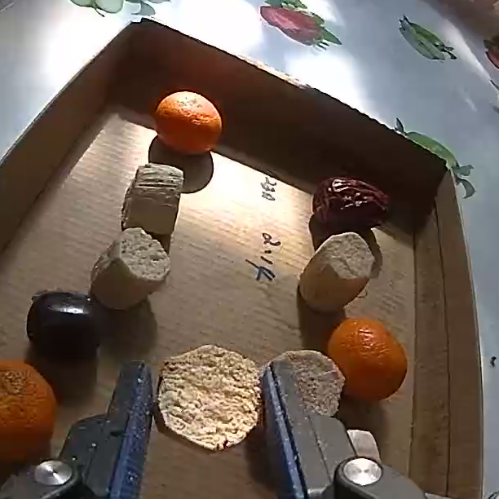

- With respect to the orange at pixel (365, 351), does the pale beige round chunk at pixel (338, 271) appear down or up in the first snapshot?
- up
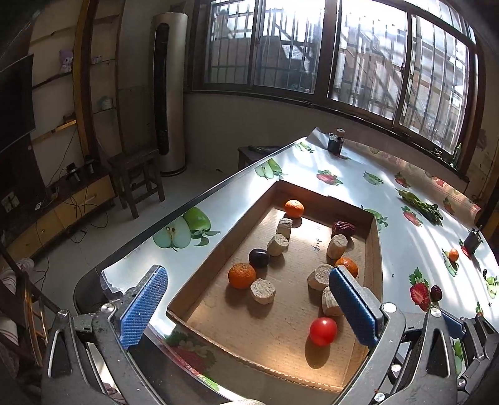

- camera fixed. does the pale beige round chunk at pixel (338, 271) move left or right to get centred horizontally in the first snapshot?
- left
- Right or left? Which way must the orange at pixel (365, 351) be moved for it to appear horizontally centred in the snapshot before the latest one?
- left
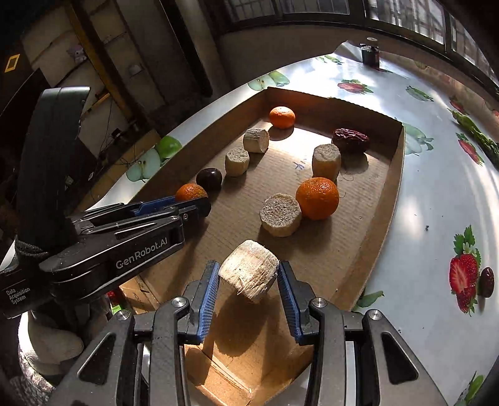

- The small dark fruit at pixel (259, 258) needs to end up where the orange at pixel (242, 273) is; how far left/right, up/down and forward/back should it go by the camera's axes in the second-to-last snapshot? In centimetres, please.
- left: 2.0 cm, then down: 1.0 cm, then back: 3.0 cm
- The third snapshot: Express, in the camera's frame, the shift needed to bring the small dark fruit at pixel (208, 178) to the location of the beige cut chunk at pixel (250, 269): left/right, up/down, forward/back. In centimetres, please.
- right: 4.0 cm, then down: 6.6 cm, then back: 8.4 cm
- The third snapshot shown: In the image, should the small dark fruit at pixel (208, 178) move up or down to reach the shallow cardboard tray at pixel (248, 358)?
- down
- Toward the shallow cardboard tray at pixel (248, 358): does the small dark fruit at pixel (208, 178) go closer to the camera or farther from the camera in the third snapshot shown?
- closer
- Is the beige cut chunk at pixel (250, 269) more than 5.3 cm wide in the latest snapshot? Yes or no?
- no
